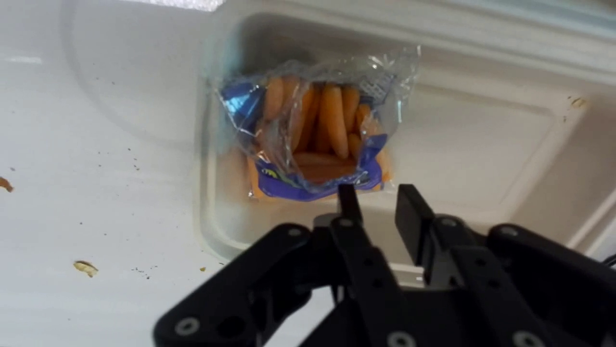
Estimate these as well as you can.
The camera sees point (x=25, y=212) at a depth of 25.6 centimetres.
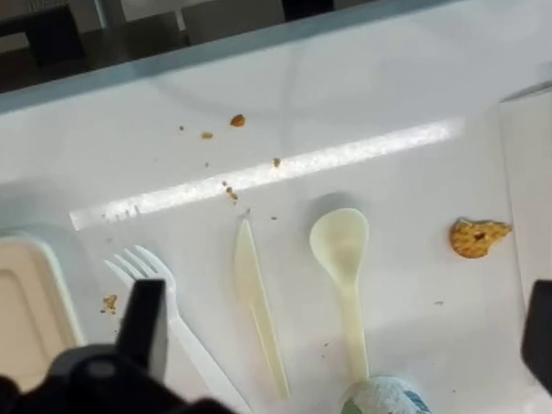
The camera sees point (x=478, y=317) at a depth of 46.4 centimetres.
